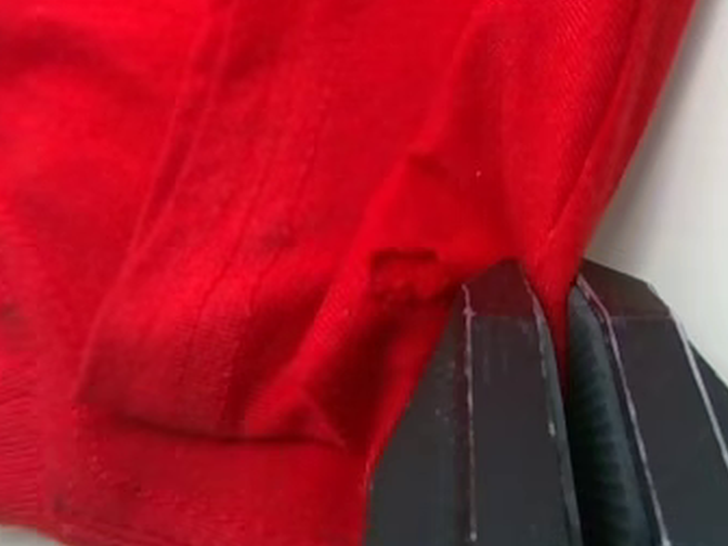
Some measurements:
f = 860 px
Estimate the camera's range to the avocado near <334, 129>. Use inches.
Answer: no avocado in this image
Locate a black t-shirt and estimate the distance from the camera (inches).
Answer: can't see any black t-shirt
Tell me the distance from the camera to the t-shirt near <196, 18>. Use inches.
Answer: 5.0 inches
Find the depth of the point at <484, 317>. Use inches.
Answer: 2.9 inches
